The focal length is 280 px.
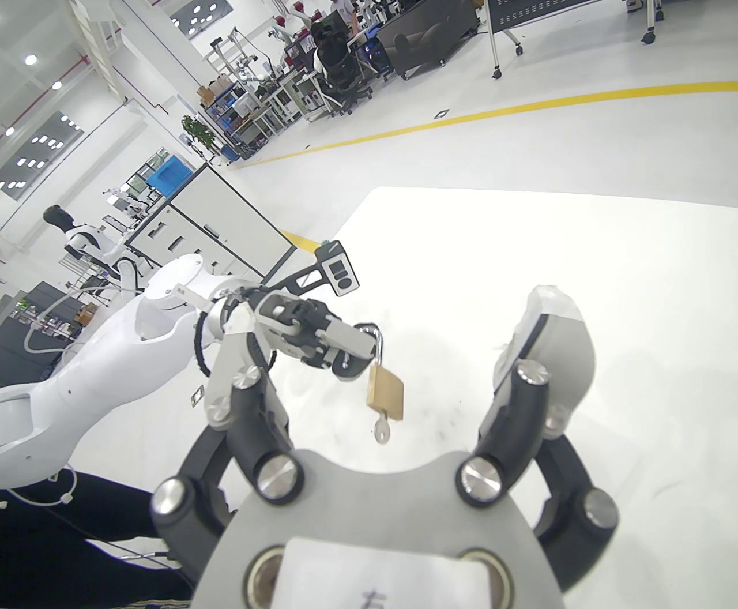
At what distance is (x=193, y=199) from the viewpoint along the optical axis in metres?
1.967

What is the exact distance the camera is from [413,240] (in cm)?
50.6

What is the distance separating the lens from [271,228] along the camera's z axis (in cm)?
241.8

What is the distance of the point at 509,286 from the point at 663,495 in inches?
9.17

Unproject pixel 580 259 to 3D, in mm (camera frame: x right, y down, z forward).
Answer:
(239, -37, 316)

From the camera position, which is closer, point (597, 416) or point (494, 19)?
point (597, 416)

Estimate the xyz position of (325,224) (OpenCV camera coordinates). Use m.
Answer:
(-0.452, -0.625, 2.592)

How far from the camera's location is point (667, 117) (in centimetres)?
120.6

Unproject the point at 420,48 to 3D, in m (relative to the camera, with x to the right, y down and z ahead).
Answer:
(0.632, -3.344, 3.677)

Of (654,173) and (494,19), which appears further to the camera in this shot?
(494,19)

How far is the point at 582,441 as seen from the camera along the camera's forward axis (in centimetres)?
22.9

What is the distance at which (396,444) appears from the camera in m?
0.314

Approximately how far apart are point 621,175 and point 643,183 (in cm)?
11.0

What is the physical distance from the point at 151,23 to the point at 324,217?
5.697m

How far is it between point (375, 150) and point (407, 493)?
3.421 metres

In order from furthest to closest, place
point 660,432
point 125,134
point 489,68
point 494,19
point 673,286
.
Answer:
1. point 125,134
2. point 489,68
3. point 494,19
4. point 673,286
5. point 660,432

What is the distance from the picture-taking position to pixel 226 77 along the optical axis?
5266 millimetres

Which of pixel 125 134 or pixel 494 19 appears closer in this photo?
pixel 494 19

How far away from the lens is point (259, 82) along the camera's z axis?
17.956ft

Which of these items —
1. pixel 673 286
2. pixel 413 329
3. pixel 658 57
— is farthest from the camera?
pixel 658 57

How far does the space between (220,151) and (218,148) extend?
7.8 cm

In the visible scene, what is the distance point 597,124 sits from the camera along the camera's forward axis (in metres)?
1.450

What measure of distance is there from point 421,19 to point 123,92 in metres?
5.803
